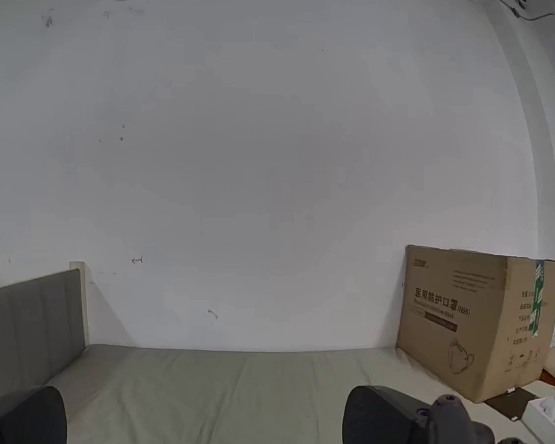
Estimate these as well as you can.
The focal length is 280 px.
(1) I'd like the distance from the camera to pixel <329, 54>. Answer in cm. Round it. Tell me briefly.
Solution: In camera coordinates, pixel <329, 54> has a depth of 129 centimeters.
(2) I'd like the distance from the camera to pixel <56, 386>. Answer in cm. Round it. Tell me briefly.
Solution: In camera coordinates, pixel <56, 386> has a depth of 58 centimeters.
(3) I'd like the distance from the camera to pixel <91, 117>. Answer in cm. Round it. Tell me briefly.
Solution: In camera coordinates, pixel <91, 117> has a depth of 105 centimeters.
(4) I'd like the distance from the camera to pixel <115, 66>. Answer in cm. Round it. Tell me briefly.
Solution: In camera coordinates, pixel <115, 66> has a depth of 108 centimeters.
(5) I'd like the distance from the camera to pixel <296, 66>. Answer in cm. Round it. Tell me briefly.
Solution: In camera coordinates, pixel <296, 66> has a depth of 125 centimeters.
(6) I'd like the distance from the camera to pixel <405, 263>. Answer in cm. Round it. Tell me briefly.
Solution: In camera coordinates, pixel <405, 263> has a depth of 131 centimeters.
